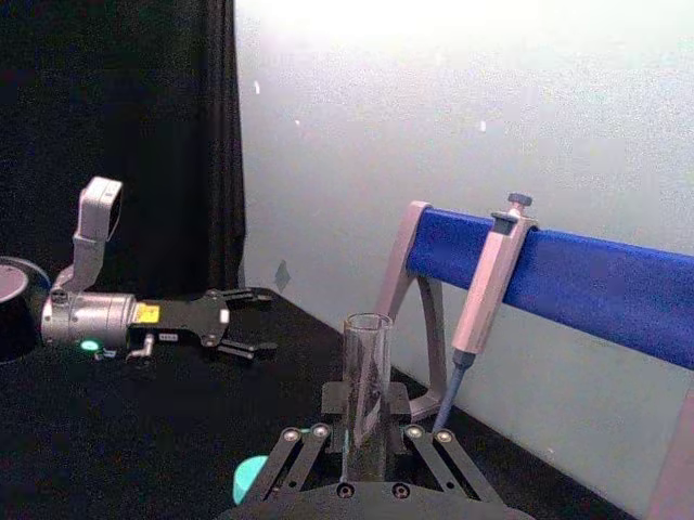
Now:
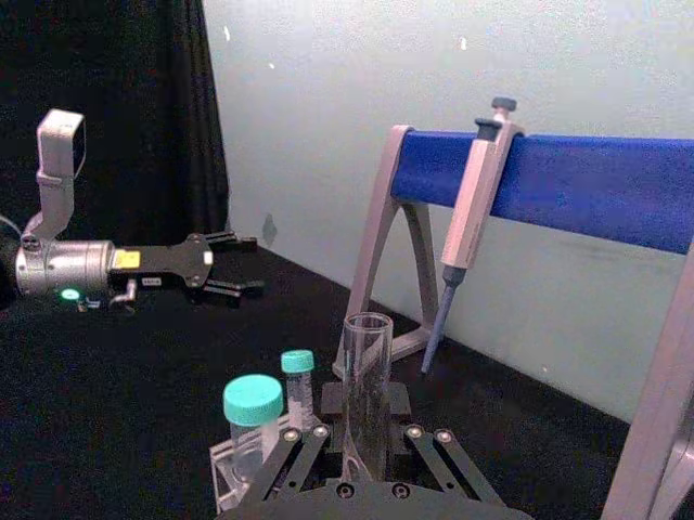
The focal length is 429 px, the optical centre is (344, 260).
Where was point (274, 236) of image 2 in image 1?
[287, 282]
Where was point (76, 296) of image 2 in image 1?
[95, 347]
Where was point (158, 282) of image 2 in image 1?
[175, 338]
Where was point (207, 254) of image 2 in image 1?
[224, 312]
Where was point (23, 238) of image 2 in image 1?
[52, 291]
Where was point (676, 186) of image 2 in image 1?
[683, 300]
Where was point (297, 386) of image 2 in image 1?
hidden
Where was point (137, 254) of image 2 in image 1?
[156, 308]
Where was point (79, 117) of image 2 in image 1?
[119, 185]
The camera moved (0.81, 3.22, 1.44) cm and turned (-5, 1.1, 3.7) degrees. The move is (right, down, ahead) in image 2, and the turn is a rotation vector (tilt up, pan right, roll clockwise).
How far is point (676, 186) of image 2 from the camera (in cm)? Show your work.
Match in image 1: (683, 300)
Lens distortion: small
With the camera's turn undone = (683, 300) rotated by (5, -1.1, -3.7) degrees = (670, 241)
Disparity in y = 241 − 186 = 55 px
Pixels from centre = 241 − 260 = -19 px
Depth = (focal length × move down − pixels from centre × move ahead) ÷ disparity = (429 × 3.22 − (-19) × 1.44) ÷ 55 = (1381.38 − (-27.36)) ÷ 55 = 1408.74 ÷ 55 = 25.6 cm
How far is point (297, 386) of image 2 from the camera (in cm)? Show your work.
Match in image 1: hidden, so can't triangulate
Depth ≈ 28.7 cm
